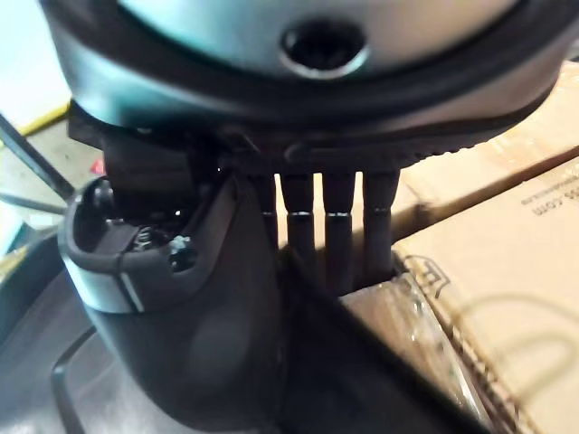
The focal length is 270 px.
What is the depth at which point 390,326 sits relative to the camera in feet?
0.374

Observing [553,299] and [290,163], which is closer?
[290,163]

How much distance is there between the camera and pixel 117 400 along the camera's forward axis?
132 millimetres

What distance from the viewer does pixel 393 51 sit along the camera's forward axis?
0.045m

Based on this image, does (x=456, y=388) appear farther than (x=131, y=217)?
Yes

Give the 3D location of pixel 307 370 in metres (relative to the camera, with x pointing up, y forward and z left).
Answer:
(-0.050, 0.092, -0.004)

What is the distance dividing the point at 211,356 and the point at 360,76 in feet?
0.219

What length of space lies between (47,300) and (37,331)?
0.79 inches

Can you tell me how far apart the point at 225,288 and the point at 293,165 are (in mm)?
35

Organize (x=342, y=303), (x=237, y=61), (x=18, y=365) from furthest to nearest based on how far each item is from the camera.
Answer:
1. (x=18, y=365)
2. (x=342, y=303)
3. (x=237, y=61)

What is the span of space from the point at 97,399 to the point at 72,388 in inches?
0.66

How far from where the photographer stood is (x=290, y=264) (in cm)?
11.3

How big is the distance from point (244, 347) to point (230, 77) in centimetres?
6.1

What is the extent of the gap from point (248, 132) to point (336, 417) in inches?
3.46

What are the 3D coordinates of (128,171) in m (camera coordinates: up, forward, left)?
(0.011, 0.058, 0.035)

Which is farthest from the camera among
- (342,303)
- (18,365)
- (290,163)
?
(18,365)

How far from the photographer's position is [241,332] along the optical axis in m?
0.067

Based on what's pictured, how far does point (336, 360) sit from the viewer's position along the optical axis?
0.095 metres

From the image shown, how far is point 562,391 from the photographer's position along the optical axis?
11.3 centimetres

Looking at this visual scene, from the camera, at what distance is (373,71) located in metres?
0.048

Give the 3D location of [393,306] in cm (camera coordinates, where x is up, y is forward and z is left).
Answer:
(-3.7, 11.9, -4.3)

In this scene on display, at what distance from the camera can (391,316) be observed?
0.117 meters

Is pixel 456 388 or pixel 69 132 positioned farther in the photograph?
pixel 456 388
